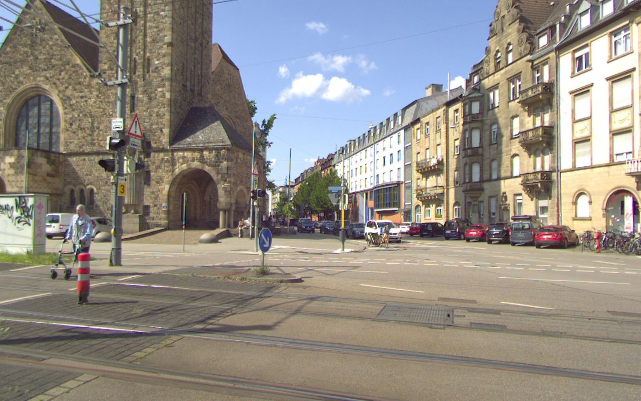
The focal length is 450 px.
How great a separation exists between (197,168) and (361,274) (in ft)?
92.8

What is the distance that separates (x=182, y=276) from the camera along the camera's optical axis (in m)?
10.2

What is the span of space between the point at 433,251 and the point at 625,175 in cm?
1819

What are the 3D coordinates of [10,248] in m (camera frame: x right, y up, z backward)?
(-10.93, -1.62, -15.09)

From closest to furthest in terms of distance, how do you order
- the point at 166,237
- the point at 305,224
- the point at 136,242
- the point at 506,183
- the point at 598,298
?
the point at 598,298 < the point at 136,242 < the point at 166,237 < the point at 506,183 < the point at 305,224

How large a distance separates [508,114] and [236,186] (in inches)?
1077

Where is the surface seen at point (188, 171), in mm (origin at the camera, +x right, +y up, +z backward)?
(-11104, 2388, -36879)

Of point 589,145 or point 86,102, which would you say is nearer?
point 589,145

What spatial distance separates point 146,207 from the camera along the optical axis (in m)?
35.8

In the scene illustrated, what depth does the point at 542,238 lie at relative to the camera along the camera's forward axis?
30.1m

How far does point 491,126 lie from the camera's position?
4756cm

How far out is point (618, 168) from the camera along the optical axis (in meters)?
32.1

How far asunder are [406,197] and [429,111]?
14.6 meters

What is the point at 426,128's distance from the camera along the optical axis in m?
62.0

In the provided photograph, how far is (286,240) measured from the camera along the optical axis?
1116 inches

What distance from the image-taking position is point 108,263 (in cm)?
1261

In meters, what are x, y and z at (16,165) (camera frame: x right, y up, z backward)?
(-24.03, 2.70, -33.85)

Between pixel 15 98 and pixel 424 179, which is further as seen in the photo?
pixel 424 179

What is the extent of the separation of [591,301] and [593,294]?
3.56ft

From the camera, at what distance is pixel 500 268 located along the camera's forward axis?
14.3 m

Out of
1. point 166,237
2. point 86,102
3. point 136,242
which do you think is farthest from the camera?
point 86,102

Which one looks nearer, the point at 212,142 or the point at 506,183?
the point at 212,142

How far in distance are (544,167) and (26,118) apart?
45.9m
